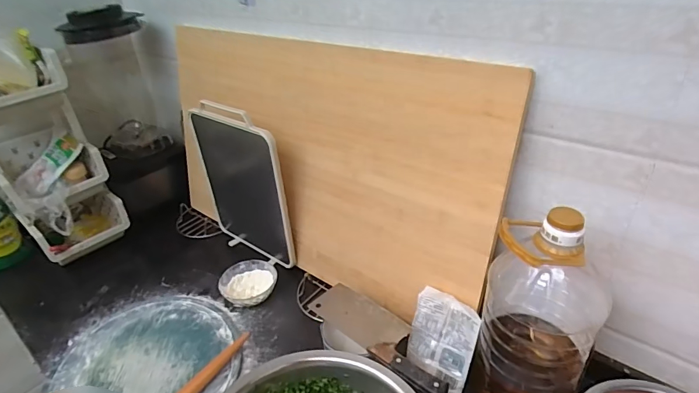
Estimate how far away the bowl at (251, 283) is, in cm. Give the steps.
Edge pixels: (218, 283), (276, 283)
Actual size ≈ 12.9 cm
Size in the image = 276 - 218 = 58 px
Focal length ≈ 410 px
Distance = focal length * actual size / size in the image = 410 * 12.9 / 58 = 91.2 cm
